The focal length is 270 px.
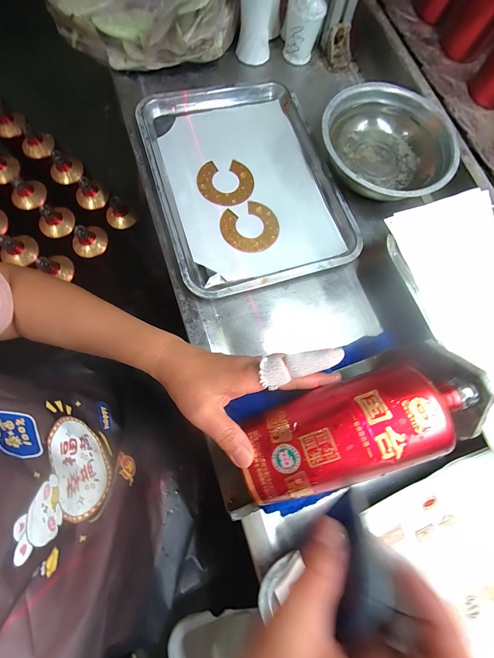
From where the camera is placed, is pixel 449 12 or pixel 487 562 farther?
pixel 449 12

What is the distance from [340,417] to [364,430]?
19 millimetres

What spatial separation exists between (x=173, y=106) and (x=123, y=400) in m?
0.46

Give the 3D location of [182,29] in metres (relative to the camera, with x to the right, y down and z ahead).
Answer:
(-0.096, -0.445, 0.394)

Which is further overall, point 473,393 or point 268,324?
point 268,324

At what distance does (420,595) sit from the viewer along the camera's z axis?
0.439 ft

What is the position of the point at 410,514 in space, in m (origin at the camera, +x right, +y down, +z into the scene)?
(0.181, 0.206, 0.294)

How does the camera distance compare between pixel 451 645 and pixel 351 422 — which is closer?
pixel 451 645

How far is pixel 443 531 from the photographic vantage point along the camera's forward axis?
301mm

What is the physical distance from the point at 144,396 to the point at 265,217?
318 mm

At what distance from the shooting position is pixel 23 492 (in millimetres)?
169

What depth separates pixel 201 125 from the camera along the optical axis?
0.43 meters

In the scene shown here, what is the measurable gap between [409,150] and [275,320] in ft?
1.18

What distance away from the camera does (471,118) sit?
17.48 inches

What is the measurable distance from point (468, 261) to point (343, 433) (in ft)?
1.03

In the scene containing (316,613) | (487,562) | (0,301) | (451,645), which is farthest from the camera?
(487,562)

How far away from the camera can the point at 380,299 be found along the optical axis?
0.42m

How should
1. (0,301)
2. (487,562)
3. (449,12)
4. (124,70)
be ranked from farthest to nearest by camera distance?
(449,12), (124,70), (487,562), (0,301)

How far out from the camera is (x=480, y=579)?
0.956 ft

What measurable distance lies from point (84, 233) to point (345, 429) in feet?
2.04

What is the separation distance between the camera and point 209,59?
44.7 cm

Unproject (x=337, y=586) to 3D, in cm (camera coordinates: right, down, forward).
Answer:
(5.0, 14.3, 14.7)

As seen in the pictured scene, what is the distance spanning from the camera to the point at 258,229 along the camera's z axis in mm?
386
